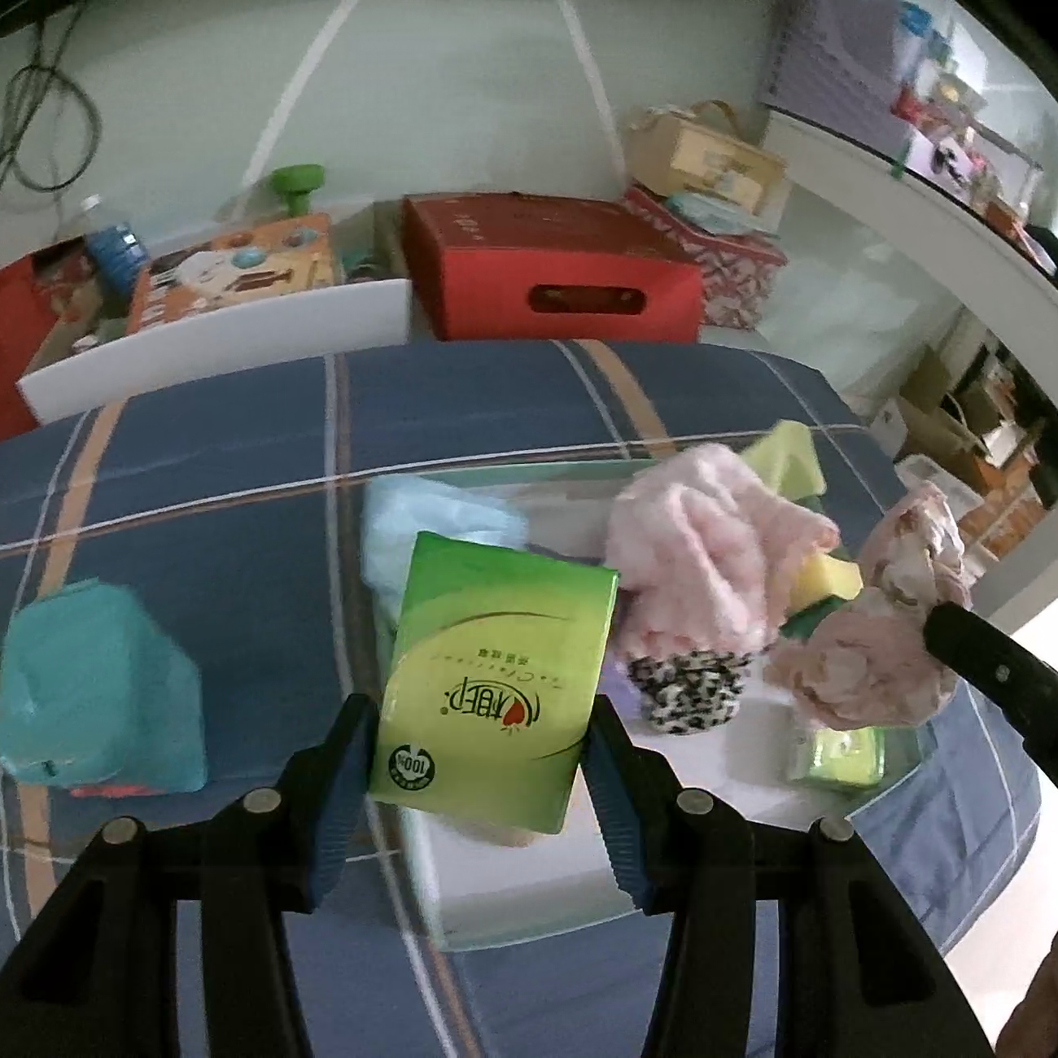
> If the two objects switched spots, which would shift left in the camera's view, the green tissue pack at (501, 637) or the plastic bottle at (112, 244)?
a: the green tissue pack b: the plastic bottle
a
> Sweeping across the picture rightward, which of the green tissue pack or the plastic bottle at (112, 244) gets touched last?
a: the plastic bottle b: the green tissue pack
b
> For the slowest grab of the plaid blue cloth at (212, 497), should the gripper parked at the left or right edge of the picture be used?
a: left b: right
b
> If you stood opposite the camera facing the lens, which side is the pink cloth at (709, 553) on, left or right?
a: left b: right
a
